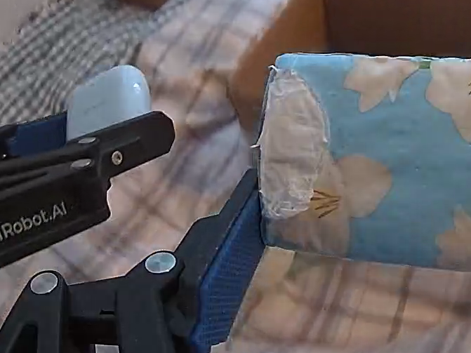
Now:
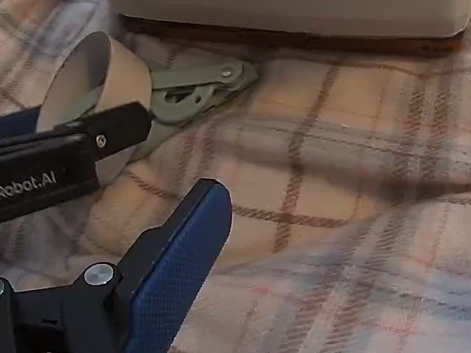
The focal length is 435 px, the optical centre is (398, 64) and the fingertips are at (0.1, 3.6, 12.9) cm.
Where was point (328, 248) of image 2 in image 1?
[428, 340]
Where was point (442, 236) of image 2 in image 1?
out of view
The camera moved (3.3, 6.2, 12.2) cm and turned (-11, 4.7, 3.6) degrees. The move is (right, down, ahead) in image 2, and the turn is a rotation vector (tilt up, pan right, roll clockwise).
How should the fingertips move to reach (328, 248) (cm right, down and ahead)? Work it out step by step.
In image 1: (428, 340)
Lens distortion: too large to triangulate
Depth by eye ≈ 14.1 cm
Right of the camera ≈ -2.5 cm
Down from the camera ≈ 6.4 cm
Offset = (right, down, depth) - fingertips = (-2.5, 6.4, 14.1) - (0.1, 3.6, 12.9) = (-2.6, 2.8, 1.2) cm
Would the fingertips close on that exact spot? no
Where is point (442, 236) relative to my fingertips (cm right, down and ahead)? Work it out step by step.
In image 1: out of view, so can't triangulate
Depth by eye ≈ 14.4 cm
Right of the camera ≈ 1.5 cm
Down from the camera ≈ 6.1 cm
Offset = (right, down, depth) - fingertips = (1.5, 6.1, 14.4) - (0.1, 3.6, 12.9) = (1.4, 2.5, 1.5) cm
Would the fingertips close on that exact spot? no
